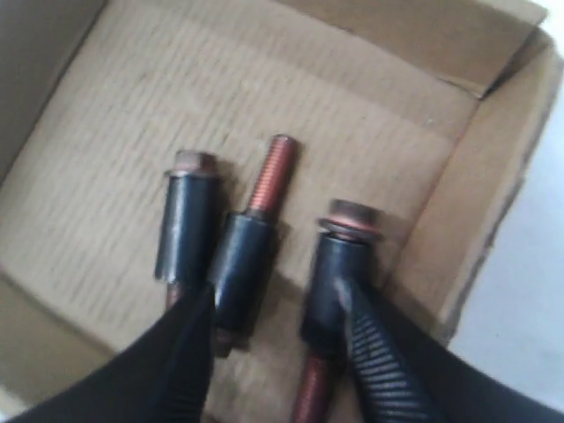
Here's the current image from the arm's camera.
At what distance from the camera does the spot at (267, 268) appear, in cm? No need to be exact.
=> 15
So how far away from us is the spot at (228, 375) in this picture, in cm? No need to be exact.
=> 15
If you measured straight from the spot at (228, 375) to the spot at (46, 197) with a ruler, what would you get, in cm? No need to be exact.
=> 10
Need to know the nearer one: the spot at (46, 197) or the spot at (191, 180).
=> spot at (191, 180)
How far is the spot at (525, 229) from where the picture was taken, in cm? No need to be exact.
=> 14
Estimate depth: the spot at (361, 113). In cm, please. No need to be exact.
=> 15
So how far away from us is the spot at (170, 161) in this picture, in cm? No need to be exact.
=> 16
